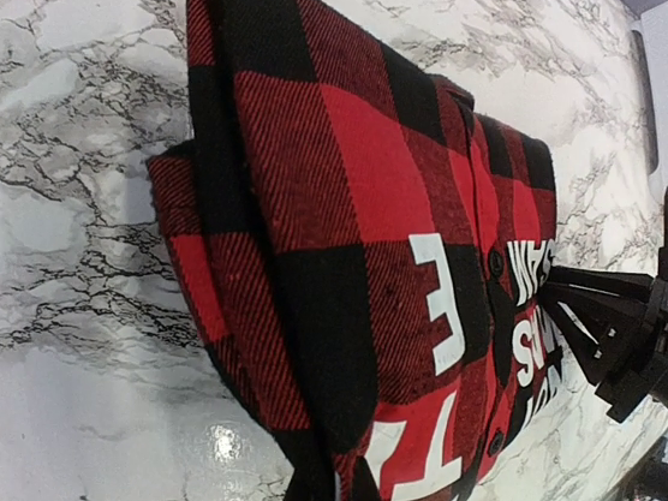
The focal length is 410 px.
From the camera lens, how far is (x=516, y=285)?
21.8 centimetres

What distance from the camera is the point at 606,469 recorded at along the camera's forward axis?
14.82 inches

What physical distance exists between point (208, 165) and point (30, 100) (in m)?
0.136

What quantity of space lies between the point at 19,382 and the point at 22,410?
13 mm

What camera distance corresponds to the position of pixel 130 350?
0.161 m

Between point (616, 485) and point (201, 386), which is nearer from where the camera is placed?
point (201, 386)

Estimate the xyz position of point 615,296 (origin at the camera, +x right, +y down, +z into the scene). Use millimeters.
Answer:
(191, 29, 228)

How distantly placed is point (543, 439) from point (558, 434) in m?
0.026

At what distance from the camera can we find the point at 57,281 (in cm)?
14.7

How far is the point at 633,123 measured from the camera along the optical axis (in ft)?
1.308

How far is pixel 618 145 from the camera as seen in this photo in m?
0.368

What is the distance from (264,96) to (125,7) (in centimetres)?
14.5

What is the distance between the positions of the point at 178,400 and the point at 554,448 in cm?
33.2

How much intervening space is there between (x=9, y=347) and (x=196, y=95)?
14.7 centimetres

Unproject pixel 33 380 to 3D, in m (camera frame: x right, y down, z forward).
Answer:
(-0.134, 0.056, 0.139)

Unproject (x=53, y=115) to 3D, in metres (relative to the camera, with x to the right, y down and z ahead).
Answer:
(-0.125, -0.061, 0.144)

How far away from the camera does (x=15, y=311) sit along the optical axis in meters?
0.137

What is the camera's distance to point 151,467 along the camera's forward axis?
162mm

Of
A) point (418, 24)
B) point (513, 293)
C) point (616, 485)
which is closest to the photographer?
point (513, 293)

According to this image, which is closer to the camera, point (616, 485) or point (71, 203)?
point (71, 203)

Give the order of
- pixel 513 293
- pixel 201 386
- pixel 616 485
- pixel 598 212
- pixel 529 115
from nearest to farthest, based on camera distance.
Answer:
pixel 201 386
pixel 513 293
pixel 529 115
pixel 598 212
pixel 616 485

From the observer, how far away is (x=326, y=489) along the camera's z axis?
73 millimetres

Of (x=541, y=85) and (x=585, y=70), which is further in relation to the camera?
(x=585, y=70)
